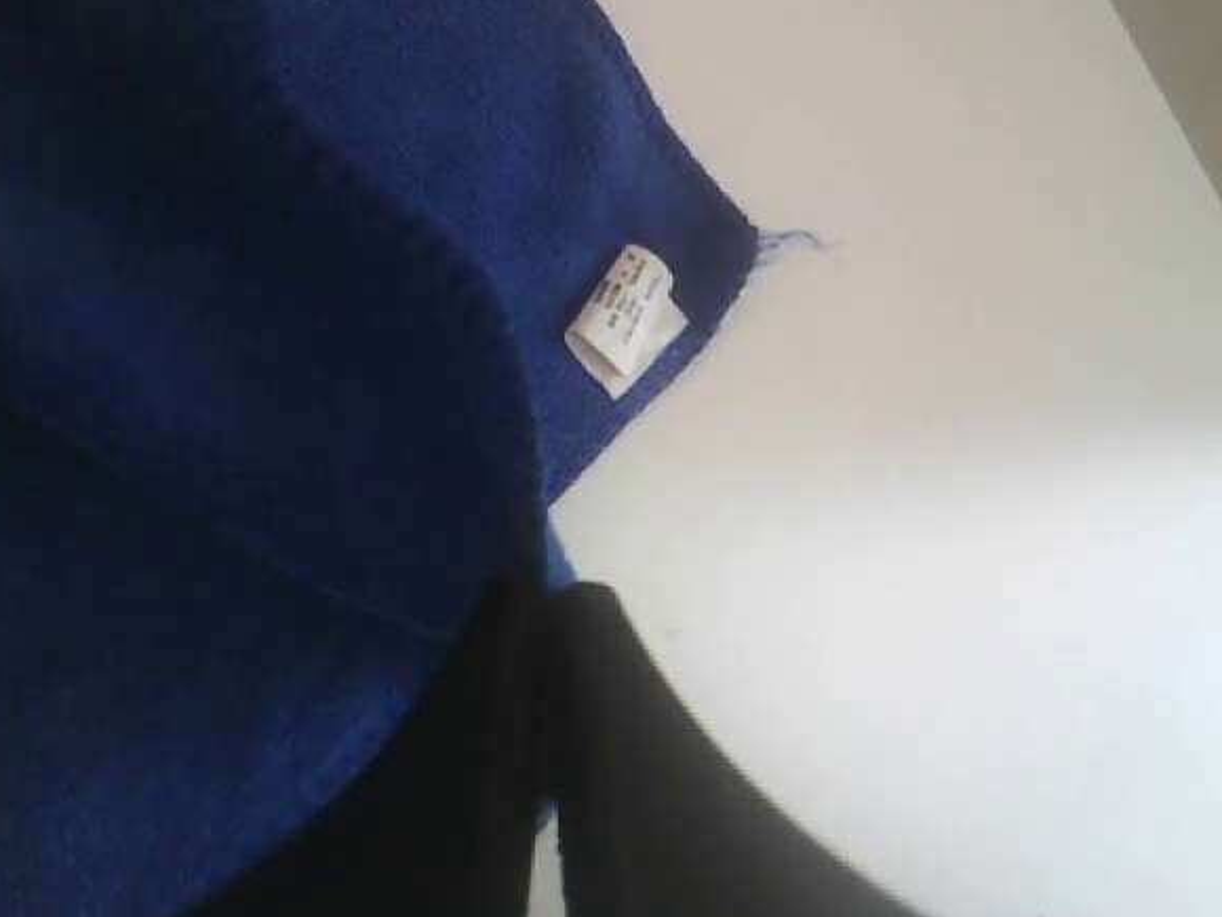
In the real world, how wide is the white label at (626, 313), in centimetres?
1.9
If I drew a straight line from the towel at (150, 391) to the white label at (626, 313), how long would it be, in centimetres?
8.9
